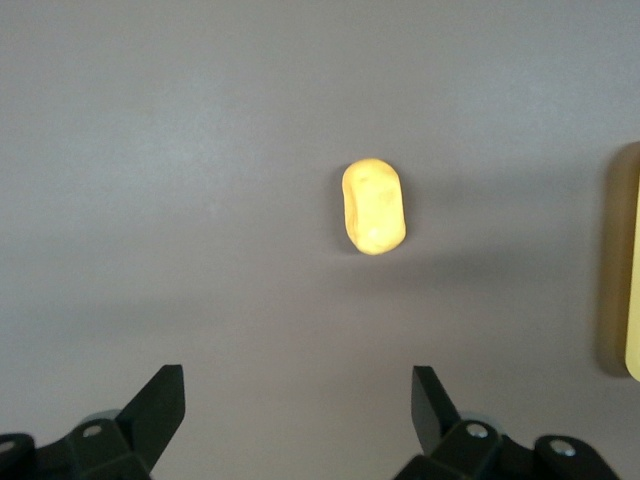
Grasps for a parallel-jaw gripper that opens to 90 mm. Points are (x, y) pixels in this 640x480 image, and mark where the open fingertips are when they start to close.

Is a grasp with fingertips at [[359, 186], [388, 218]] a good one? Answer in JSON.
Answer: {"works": false, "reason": "too_narrow"}

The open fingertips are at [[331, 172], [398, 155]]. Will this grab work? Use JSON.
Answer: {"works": false, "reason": "slips"}

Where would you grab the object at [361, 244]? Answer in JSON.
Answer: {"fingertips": [[333, 209], [411, 202]]}

